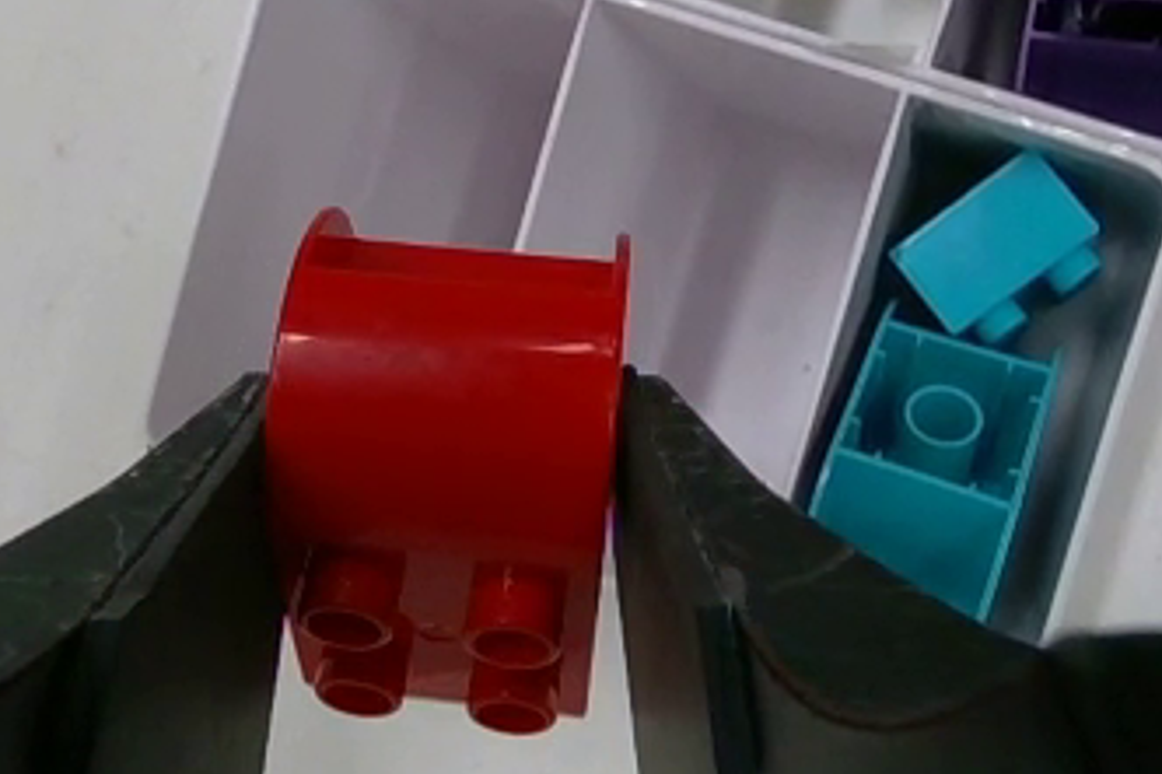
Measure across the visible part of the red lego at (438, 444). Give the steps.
Physical size ~ 4.7 cm
Opposite edges: (414, 696), (458, 250)
Size in the image = sqrt((458 - 414)**2 + (696 - 250)**2) = 448 px
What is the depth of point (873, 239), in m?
0.237
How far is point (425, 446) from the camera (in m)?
0.127
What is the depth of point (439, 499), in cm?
12.8
